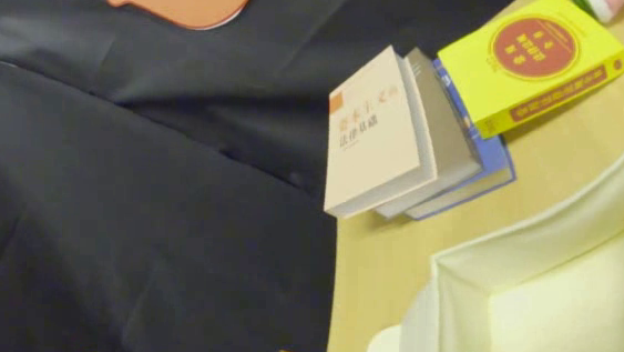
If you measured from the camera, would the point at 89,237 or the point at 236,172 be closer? Pretty sure it's the point at 89,237.
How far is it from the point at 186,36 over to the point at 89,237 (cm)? I get 61.8 centimetres.
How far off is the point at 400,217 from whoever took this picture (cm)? The depth is 56.4 centimetres.
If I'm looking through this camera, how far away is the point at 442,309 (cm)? Close to 27.8 centimetres.
